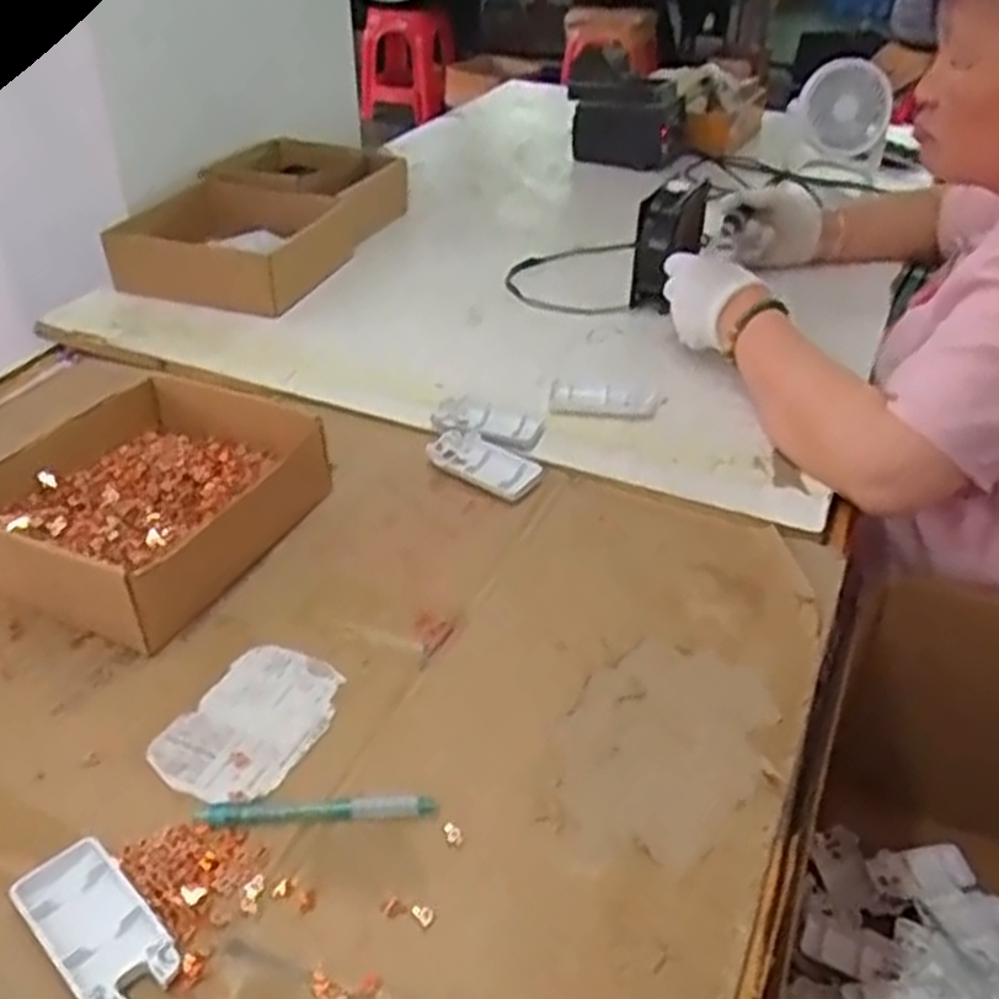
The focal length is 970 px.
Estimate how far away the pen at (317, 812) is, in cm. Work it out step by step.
Opposite edges: (198, 813), (437, 806)
Actual size across the line of sight: about 13.3 cm
Size in pixels = sqrt((437 - 198)^2 + (813 - 806)^2) = 239 px
Depth = focal length * actual size / size in pixels = 970 * 13.3 / 239 = 54.0 cm
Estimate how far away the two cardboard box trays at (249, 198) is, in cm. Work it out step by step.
Opposite edges: (148, 297), (384, 152)
Actual size across the line of sight: about 33.3 cm
Size in pixels = sqrt((384 - 148)^2 + (297 - 152)^2) = 277 px
Depth = focal length * actual size / size in pixels = 970 * 33.3 / 277 = 116.6 cm
